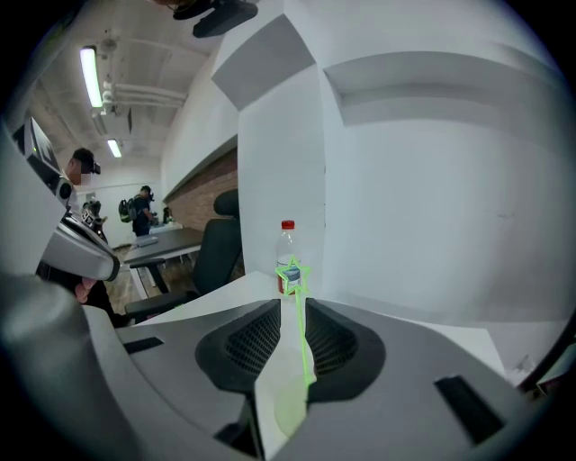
the point at (x=308, y=192) ↔ the thin green star stick at pixel (x=290, y=269) distance: 7.9 inches.
measured depth of the thin green star stick at pixel (x=290, y=269): 12.3 inches.
distance from camera to the point at (x=185, y=124): 45.0 inches.
camera range to the point at (x=283, y=109): 13.7 inches.
the point at (x=306, y=172) or the point at (x=371, y=265) nearer camera: The point at (x=306, y=172).
the point at (x=308, y=192) distance from lens: 13.7 inches.
the point at (x=292, y=150) depth value: 14.0 inches.
the point at (x=320, y=120) camera distance: 11.4 inches.
